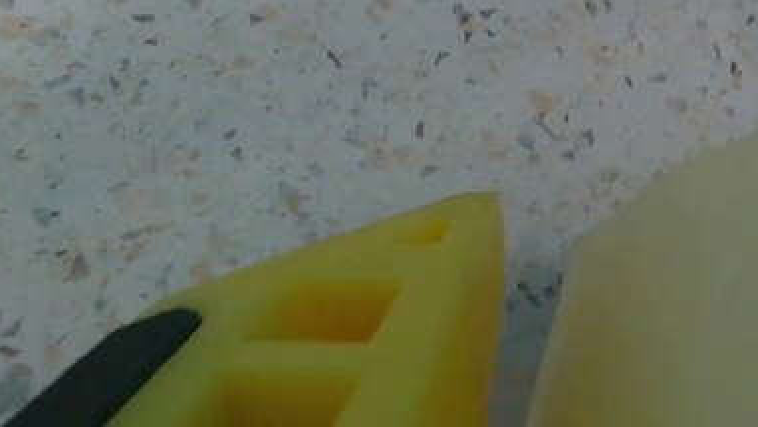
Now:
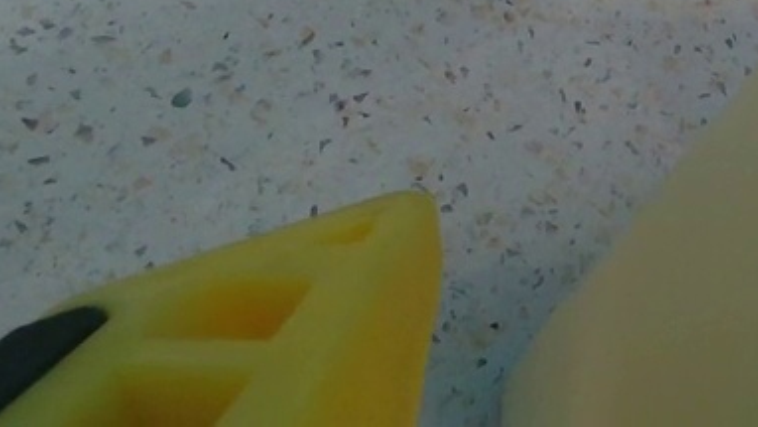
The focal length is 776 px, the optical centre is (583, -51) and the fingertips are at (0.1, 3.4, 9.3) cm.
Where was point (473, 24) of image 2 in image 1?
out of view
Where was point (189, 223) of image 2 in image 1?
[284, 115]
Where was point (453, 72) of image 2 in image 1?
[595, 3]
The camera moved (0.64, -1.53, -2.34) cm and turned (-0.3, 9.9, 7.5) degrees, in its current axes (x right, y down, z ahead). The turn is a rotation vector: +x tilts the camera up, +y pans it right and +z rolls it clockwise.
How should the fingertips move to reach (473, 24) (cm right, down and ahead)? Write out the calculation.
In image 1: out of view, so can't triangulate
Depth: about 16.7 cm
Right of the camera = (x - centre x) * depth / focal length = (473 - 583) * 16.7 / 776 = -2.4 cm
Down from the camera = (y - centre y) * depth / focal length = (24 - (-51)) * 16.7 / 776 = 1.6 cm
Offset = (right, down, depth) - fingertips = (-2.4, 1.6, 16.7) - (0.1, 3.4, 9.3) = (-2.5, -1.8, 7.4) cm
Between the fingers? no
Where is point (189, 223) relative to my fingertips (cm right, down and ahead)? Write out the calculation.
In image 1: (284, 115)
Lens distortion: small
With the camera's turn undone = (284, 115) rotated by (0.3, -9.9, -7.5) degrees = (145, 175)
Parallax in y = 175 - 223 = -48 px
Pixels from centre = 175 - (-51) = 226 px
Depth = (focal length * move down - pixels from centre * move ahead) / parallax = (776 * (-1.53) - 226 * (-2.34)) / (-48) = (-1187.28 - (-528.84)) / (-48) = -658.44 / (-48) = 13.7 cm
Right of the camera = (x - centre x) * depth / focal length = (189 - 583) * 13.7 / 776 = -7.0 cm
Down from the camera = (y - centre y) * depth / focal length = (223 - (-51)) * 13.7 / 776 = 4.8 cm
Offset = (right, down, depth) - fingertips = (-7.0, 4.8, 13.7) - (0.1, 3.4, 9.3) = (-7.1, 1.4, 4.4) cm
Between the fingers? no
